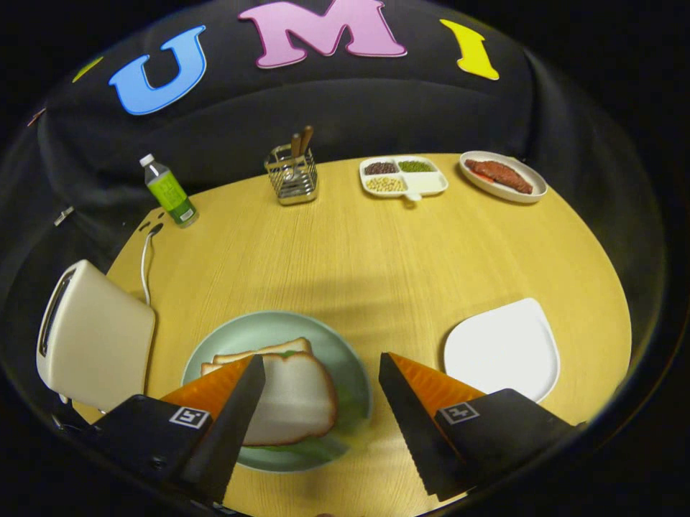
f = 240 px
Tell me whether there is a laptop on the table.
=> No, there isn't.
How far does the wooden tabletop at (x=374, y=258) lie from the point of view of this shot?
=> 31.1 cm
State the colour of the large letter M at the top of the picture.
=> Pink.
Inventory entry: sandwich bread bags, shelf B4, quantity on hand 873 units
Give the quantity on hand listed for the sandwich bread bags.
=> The quantity on hand is 873 units.
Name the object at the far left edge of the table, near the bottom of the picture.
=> It is a toaster.
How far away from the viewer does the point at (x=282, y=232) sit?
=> 38.1 cm
